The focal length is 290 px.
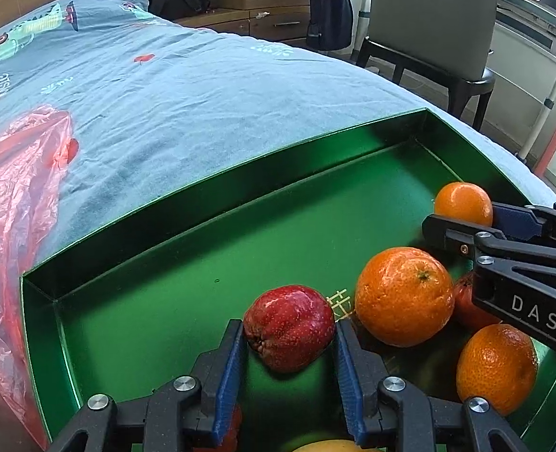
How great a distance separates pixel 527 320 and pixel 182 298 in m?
0.150

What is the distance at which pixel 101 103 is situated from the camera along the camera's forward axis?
0.986 feet

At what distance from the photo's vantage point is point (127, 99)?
296 mm

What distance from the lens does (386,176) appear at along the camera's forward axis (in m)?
0.196

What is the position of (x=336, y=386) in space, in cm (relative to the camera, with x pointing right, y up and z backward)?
(2.5, -7.0, -11.3)

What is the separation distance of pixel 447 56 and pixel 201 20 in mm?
1052

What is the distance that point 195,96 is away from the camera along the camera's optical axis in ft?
0.917

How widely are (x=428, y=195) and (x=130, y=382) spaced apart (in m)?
0.215

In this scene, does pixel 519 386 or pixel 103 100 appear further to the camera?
pixel 103 100

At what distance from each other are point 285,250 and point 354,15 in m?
1.679

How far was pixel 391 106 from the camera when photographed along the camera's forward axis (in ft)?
0.879

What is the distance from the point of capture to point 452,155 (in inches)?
7.69

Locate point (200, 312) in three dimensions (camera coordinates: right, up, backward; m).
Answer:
(-0.038, -0.042, -0.137)

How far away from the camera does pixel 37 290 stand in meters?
0.119

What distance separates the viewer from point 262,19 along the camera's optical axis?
1.238 meters

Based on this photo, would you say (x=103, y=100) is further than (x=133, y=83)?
No

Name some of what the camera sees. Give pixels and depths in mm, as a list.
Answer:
- green tray (190, 226): 164 mm
- red apple (290, 334): 98 mm
- larger orange (404, 296): 103 mm

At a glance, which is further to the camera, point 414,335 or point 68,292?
point 68,292
